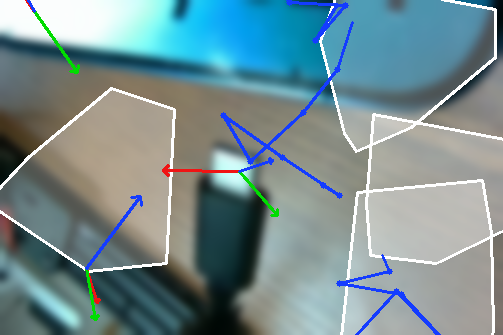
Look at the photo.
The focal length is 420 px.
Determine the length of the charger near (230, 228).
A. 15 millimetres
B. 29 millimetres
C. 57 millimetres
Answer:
B
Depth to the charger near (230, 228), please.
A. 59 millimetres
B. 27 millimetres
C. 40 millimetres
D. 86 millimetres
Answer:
D
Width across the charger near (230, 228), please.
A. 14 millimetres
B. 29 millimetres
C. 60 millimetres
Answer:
A
